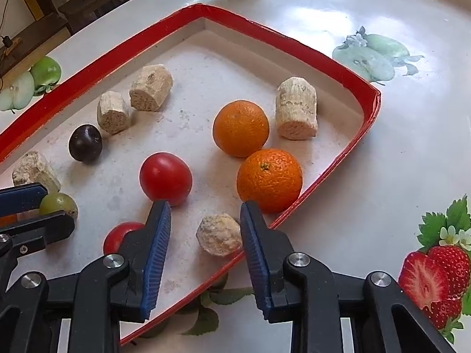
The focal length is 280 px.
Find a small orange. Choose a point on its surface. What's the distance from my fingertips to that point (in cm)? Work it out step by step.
Where the fingertips would meet: pixel (205, 213), depth ≈ 12.9 cm
Small orange: pixel (240, 123), depth ≈ 16.0 cm
Ahead = object depth − fingertip depth = 16.0 − 12.9 = 3.1 cm
Right of the fingertips ≈ 2.0 cm
Down from the fingertips ≈ -4.4 cm
Straight-line distance = √(ahead² + right² + down²) = √(3.1² + 2.0² + (-4.4)²) = 5.7 cm
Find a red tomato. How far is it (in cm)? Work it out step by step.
Position in the image: (166, 178)
Edges: (140, 172), (191, 184)
Span in the image = √((191 − 140)² + (184 − 172)²) = 52 px
Real span ≈ 3.0 cm
Distance = focal length × real span ÷ span in the image = 280 × 3.0 ÷ 52 = 16.2 cm
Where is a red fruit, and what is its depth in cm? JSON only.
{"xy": [421, 285], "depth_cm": 10.4}
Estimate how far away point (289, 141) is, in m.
0.179
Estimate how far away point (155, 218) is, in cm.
10.1
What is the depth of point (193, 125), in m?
0.204
